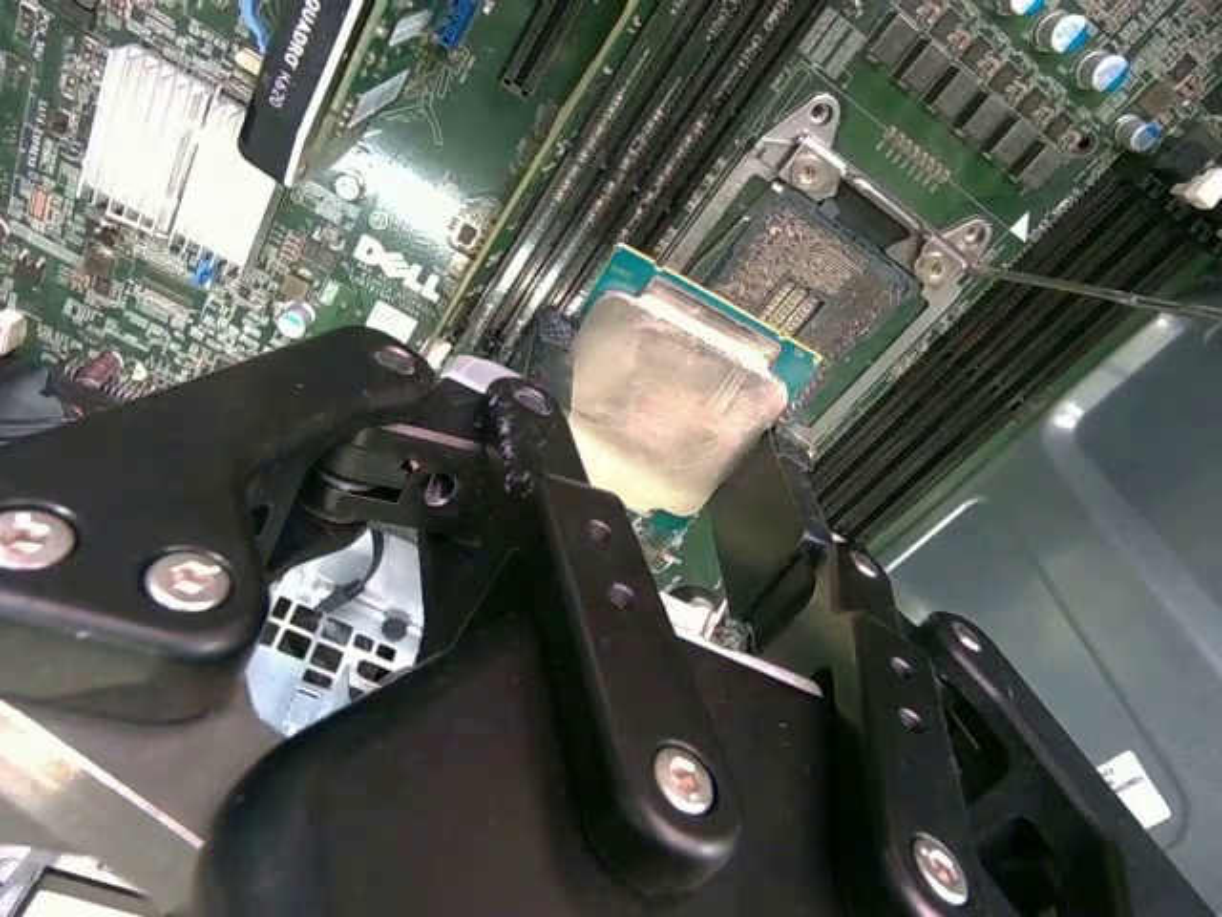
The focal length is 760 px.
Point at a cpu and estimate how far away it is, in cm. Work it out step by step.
Position in the image: (678, 392)
Edge pixels: (573, 342), (747, 445)
Size in pixels = sqrt((747 - 573)^2 + (445 - 342)^2) = 202 px
Real size: about 4.0 cm
Depth = focal length * real size / size in pixels = 760 * 4.0 / 202 = 15.0 cm
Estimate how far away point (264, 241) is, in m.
0.212
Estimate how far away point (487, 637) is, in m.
0.076
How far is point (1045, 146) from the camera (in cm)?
19.0
